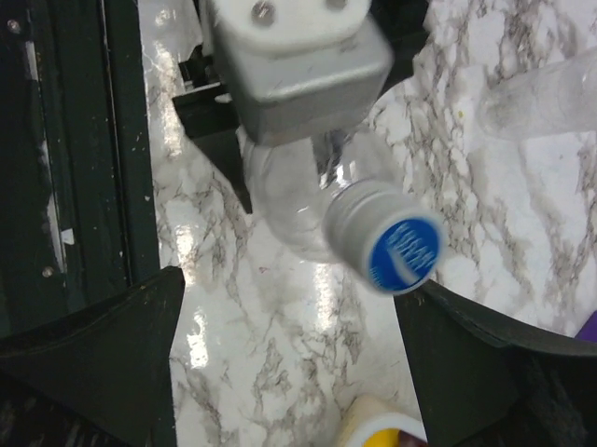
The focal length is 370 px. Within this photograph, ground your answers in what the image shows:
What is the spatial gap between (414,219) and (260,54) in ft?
0.20

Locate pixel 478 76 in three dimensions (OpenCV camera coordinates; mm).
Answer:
(193, -161, 393)

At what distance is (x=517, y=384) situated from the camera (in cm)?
6.2

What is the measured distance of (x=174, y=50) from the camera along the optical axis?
36.3 cm

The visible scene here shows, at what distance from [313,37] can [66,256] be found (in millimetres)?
387

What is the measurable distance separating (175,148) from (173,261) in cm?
11.8

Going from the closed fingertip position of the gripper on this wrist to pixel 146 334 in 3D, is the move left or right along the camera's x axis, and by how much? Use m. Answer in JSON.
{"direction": "left", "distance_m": 0.043}

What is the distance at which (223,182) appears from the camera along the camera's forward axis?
38.3cm

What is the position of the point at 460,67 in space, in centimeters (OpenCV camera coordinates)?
(17.1, -17.0, 39.0)

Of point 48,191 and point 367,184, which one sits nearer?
point 367,184

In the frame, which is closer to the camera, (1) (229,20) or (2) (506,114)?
(1) (229,20)

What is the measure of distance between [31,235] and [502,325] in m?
0.43

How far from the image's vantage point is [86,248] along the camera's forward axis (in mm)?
380

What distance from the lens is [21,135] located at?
0.36m

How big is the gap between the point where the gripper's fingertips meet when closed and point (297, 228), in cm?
1.9

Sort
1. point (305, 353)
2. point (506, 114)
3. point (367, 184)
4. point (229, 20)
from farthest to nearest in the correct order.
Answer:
point (305, 353) → point (506, 114) → point (367, 184) → point (229, 20)

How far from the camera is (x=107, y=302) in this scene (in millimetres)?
106

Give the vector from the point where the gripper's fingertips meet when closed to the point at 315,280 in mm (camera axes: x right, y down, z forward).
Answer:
(22, 42, 257)

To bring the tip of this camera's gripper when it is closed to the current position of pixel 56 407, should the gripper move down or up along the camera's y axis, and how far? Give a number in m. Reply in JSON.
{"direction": "down", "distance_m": 0.017}

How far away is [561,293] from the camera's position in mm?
435

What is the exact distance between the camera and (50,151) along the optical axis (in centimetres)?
36.3

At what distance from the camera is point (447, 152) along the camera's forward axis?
1.315 feet

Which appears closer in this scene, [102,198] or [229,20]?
[229,20]

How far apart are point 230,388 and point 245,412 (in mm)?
34

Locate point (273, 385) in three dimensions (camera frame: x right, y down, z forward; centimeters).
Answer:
(-3.1, 18.2, 41.6)

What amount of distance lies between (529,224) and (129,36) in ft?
1.57

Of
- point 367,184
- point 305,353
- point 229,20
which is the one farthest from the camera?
point 305,353
